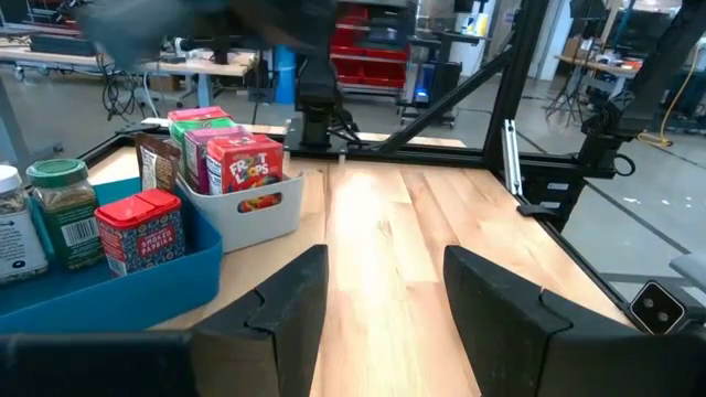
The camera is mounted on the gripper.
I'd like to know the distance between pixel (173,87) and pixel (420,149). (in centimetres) Roughly 372.8 centimetres
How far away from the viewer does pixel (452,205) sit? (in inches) Roughly 23.2 inches
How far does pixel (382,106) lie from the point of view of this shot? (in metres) Roughly 4.446 metres
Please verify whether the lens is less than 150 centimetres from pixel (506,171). Yes
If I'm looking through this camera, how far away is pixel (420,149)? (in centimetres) Roughly 76.5 centimetres
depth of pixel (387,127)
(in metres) Roughly 3.688 metres
